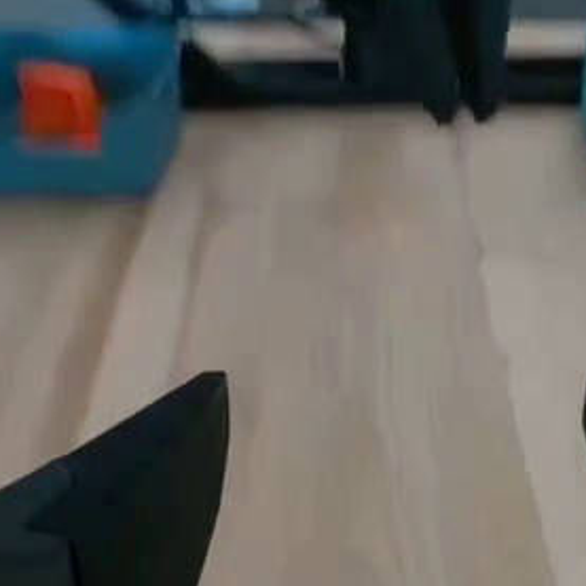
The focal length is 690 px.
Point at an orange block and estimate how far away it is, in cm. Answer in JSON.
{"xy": [58, 94], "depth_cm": 50.5}
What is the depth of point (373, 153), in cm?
54.8
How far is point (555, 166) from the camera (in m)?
0.532
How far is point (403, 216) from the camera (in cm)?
48.7
